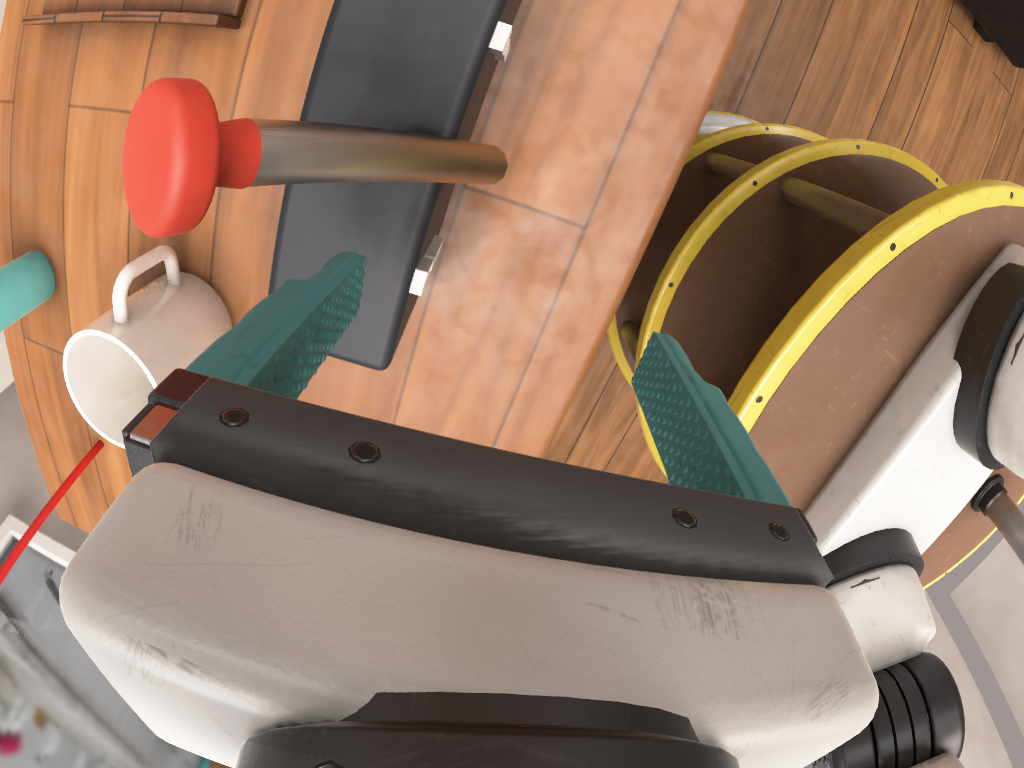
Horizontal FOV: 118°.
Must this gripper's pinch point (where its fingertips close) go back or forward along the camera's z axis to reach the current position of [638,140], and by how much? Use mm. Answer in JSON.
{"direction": "forward", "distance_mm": 115}

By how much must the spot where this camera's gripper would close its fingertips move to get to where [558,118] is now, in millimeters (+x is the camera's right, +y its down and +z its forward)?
(33, -150, 109)

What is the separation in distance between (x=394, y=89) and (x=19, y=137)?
429 millimetres

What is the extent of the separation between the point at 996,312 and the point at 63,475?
0.986 m

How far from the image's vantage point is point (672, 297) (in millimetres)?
518

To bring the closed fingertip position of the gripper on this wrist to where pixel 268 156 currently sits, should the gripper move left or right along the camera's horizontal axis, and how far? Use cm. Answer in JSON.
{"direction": "left", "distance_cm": 6.2}

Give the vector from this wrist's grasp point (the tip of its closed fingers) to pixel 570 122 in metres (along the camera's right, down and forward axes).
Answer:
(0.041, -0.148, 0.110)

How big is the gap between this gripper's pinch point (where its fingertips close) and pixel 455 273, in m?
0.179

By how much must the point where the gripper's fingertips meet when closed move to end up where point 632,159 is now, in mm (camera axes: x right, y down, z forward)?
(84, -128, 123)

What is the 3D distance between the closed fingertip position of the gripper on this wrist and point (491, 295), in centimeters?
18.1

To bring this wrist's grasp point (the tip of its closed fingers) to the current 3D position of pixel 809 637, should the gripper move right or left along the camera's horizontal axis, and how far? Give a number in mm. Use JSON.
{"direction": "right", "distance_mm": 45}

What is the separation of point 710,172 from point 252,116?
0.618 metres

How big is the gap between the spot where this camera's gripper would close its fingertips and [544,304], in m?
0.185

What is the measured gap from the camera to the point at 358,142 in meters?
0.137

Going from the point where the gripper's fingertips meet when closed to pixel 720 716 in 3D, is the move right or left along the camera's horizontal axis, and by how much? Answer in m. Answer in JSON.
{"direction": "right", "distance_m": 0.026}

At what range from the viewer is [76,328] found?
14.18 inches

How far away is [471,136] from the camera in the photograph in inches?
11.77

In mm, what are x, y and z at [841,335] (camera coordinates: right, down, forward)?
(228, -34, 291)

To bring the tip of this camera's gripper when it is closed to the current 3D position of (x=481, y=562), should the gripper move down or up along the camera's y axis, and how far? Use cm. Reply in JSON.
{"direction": "down", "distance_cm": 4.5}

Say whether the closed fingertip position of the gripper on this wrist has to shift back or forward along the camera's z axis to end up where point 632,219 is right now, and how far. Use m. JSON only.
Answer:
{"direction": "forward", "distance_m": 0.145}
